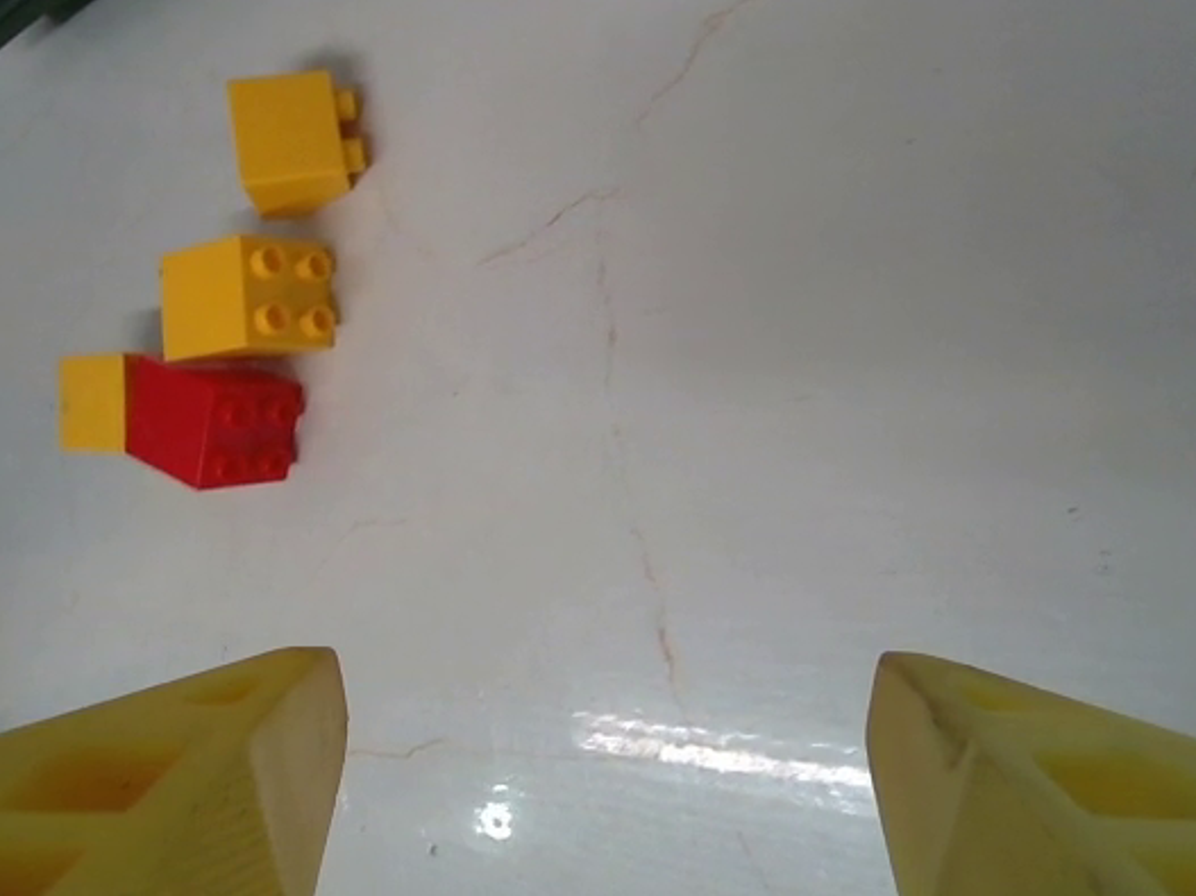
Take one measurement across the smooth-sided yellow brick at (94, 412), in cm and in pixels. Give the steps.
True size ≈ 3.0 cm
Edge pixels: (94, 354), (94, 450)
Size in the image = 450 - 354 = 96 px
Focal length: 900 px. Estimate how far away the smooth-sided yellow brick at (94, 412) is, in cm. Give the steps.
Depth = focal length × true size / size in the image = 900 × 3.0 / 96 = 28.1 cm
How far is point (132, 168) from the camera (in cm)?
32.7
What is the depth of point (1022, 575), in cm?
16.9
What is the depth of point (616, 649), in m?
0.216
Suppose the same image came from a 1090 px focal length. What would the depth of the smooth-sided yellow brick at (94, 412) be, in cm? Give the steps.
Depth = focal length × true size / size in the image = 1090 × 3.0 / 96 = 34.1 cm
